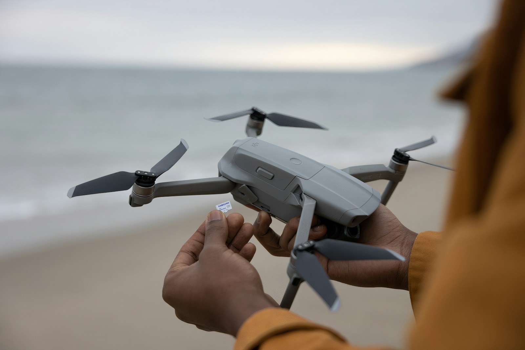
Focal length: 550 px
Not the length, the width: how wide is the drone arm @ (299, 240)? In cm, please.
Approx. 1.7 centimetres
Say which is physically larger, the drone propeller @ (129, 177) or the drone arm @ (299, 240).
The drone propeller
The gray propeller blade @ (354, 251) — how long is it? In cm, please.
Approx. 9.6 centimetres
